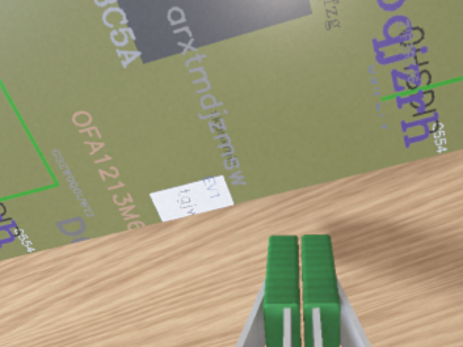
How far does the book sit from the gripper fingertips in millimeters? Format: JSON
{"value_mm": 75}
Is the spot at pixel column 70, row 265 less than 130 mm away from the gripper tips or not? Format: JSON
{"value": true}
